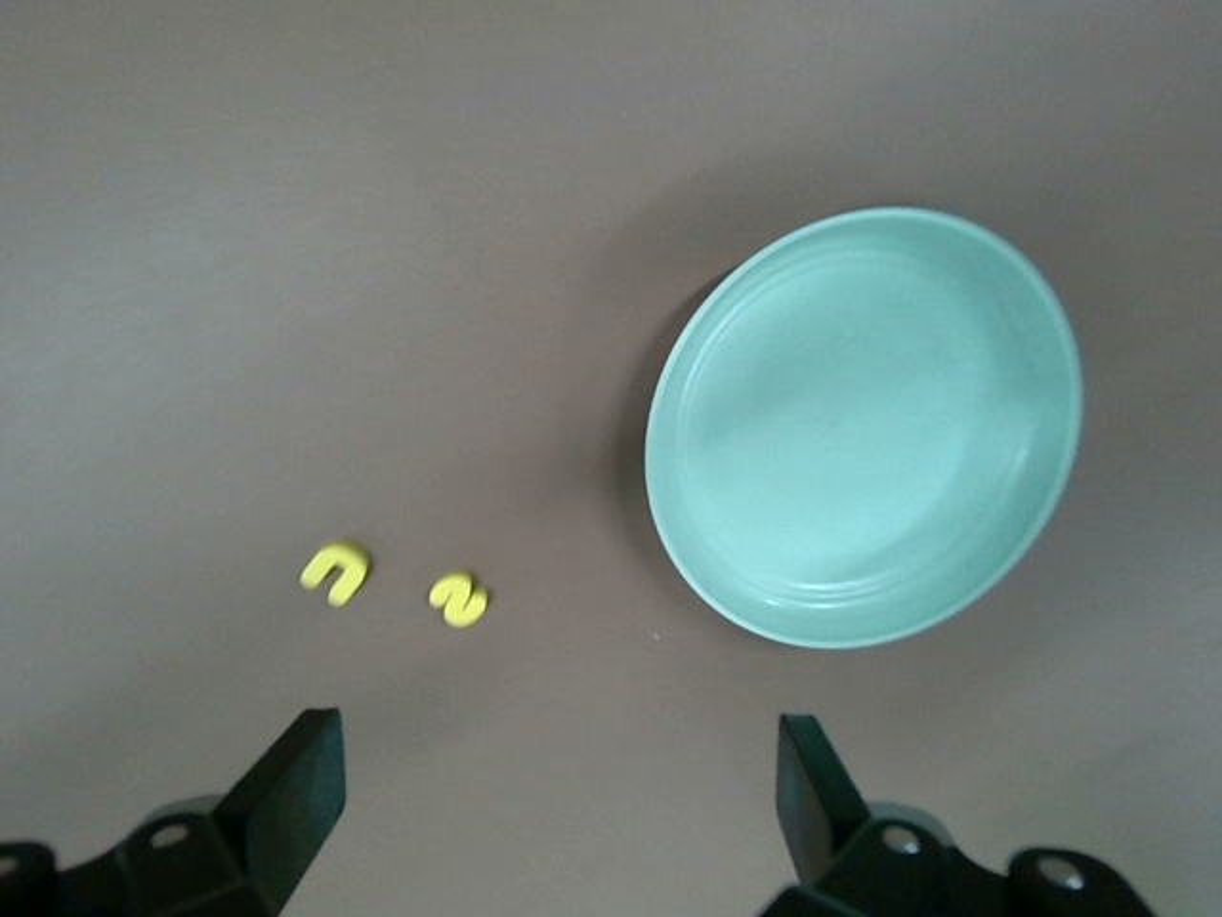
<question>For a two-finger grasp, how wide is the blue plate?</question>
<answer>about 19.9cm</answer>
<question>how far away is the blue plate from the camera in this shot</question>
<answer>about 34.0cm</answer>
